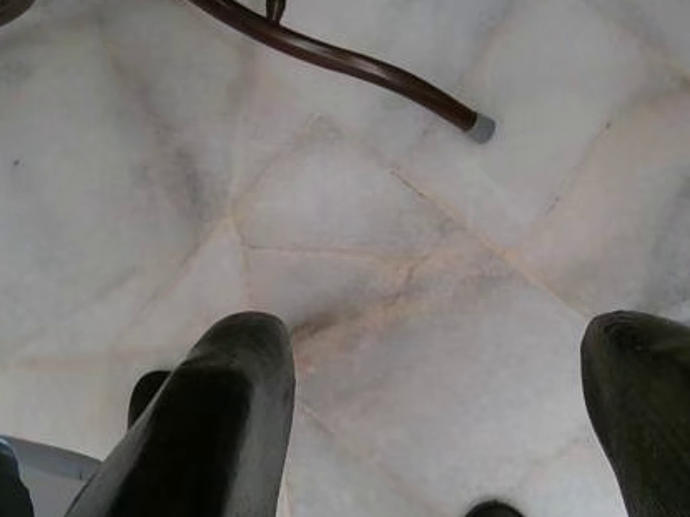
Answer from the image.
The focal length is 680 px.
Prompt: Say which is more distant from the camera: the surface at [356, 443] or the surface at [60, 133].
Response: the surface at [60, 133]

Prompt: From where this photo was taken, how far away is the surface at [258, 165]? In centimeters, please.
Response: approximately 73.3 centimeters

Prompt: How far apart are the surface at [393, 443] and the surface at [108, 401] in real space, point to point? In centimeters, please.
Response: approximately 30.2 centimeters

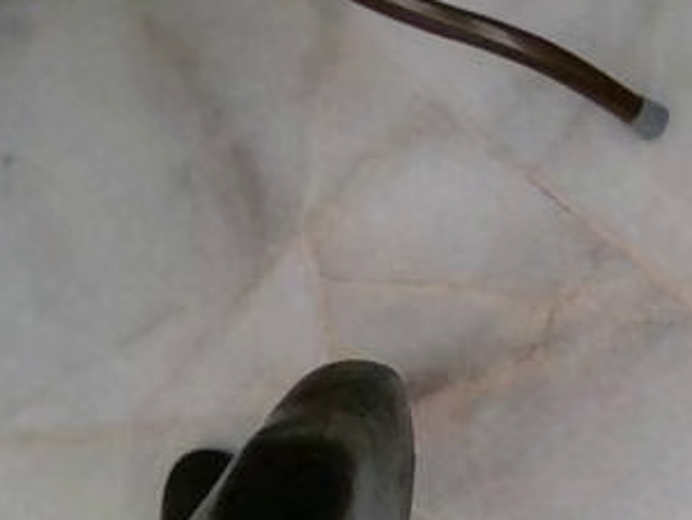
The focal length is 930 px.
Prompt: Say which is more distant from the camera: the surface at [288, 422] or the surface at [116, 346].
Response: the surface at [116, 346]

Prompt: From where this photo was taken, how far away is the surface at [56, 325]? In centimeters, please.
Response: approximately 78.7 centimeters

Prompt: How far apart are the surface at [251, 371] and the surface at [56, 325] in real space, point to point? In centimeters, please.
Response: approximately 17.3 centimeters

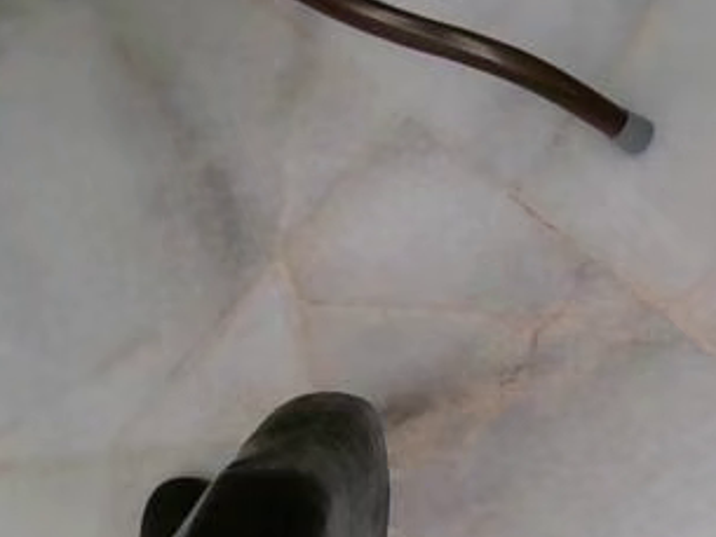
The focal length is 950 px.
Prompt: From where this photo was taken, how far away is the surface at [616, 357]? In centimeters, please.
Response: approximately 64.9 centimeters

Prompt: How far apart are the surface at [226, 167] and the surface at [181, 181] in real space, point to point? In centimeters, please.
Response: approximately 3.8 centimeters

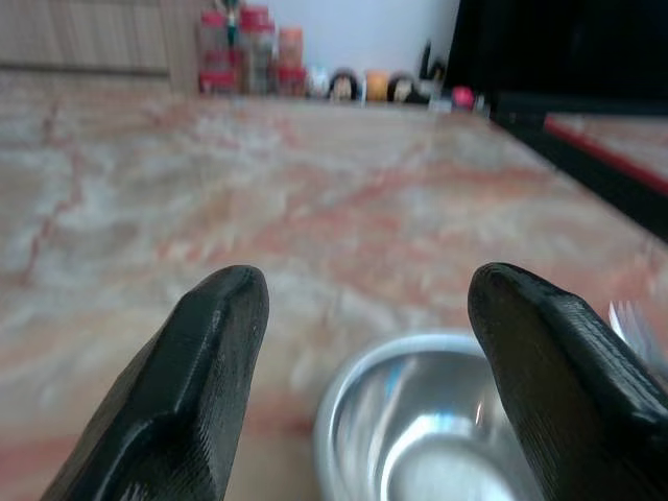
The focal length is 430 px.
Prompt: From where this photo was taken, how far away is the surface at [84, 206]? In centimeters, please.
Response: approximately 39.9 centimeters

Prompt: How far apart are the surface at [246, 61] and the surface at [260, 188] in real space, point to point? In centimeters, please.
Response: approximately 106.8 centimeters

